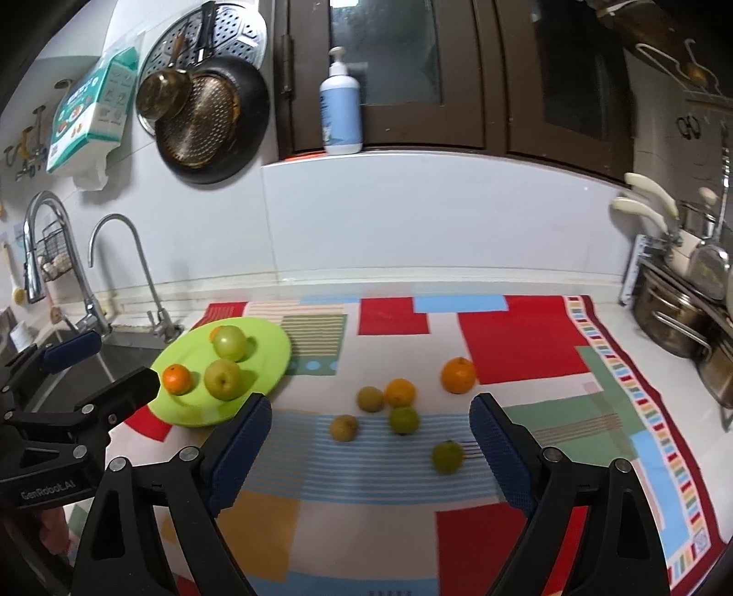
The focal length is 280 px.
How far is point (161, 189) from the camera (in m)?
0.385
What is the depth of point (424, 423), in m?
0.268
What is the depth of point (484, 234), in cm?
42.5
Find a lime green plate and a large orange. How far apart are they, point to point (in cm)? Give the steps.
Lime green plate: at (263, 367), depth ≈ 33.9 cm
Large orange: at (459, 371), depth ≈ 28.9 cm
Gap in the image plane ≈ 23.2 cm
Depth gap = 33.9 - 28.9 = 5.0 cm
Total distance = sqrt(gap in the image plane^2 + depth gap^2) = sqrt(23.2^2 + 5.0^2) = 23.7 cm
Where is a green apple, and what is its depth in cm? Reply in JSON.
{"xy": [222, 377], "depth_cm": 27.4}
